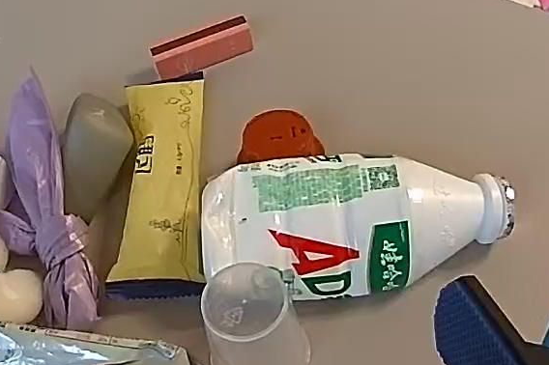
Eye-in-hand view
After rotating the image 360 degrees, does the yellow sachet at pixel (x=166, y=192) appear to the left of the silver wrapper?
no
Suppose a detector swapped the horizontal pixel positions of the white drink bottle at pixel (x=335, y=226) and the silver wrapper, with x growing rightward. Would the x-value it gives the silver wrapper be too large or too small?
too large
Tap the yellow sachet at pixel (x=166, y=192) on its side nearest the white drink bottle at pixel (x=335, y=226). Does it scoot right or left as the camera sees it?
left
